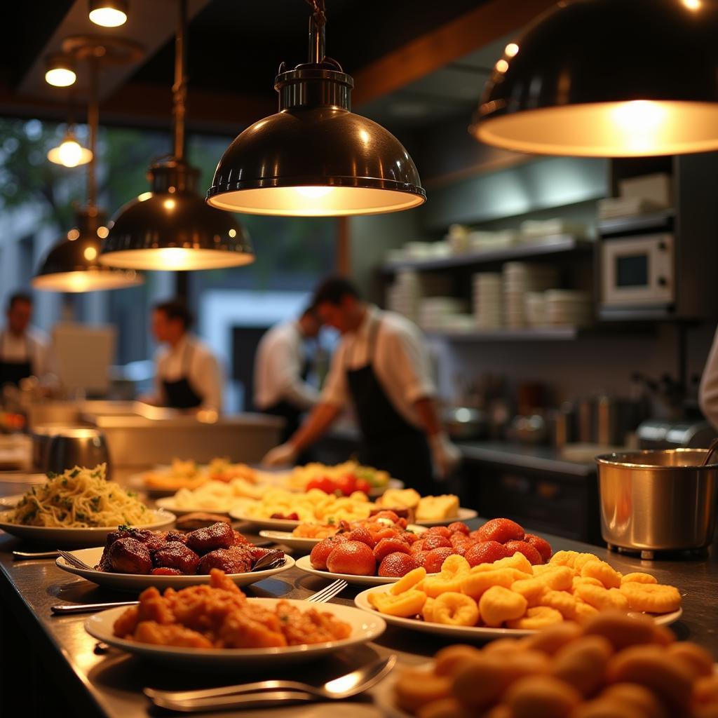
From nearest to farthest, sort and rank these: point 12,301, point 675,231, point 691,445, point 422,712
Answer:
point 422,712 < point 691,445 < point 675,231 < point 12,301

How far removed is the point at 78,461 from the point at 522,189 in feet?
12.4

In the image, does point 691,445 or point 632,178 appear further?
point 632,178

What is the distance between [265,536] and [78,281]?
2508 mm

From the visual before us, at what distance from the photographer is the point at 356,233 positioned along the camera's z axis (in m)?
6.79

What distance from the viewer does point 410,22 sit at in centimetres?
525

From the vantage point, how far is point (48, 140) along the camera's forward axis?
7121mm

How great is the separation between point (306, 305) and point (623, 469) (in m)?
5.63

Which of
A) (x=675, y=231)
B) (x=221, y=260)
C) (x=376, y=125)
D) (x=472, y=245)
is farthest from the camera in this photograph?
(x=472, y=245)

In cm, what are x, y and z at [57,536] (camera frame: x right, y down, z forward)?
(-69, 41, 224)

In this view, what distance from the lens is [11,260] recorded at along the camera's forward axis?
27.2 feet

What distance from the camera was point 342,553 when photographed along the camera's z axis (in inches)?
71.7

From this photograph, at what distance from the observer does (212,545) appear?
1849mm

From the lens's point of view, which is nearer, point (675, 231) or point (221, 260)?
point (221, 260)

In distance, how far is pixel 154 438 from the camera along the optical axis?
441 centimetres

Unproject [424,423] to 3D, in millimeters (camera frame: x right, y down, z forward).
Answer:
(324, 317, 4828)

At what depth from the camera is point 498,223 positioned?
6395mm

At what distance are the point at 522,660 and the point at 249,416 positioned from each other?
4284 mm

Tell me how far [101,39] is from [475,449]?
2717 mm

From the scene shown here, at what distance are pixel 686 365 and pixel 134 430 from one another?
264 centimetres

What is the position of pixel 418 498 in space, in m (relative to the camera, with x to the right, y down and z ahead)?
(0.16, 0.37, 2.57)

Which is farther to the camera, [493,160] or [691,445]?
[493,160]

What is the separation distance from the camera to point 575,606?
57.2 inches
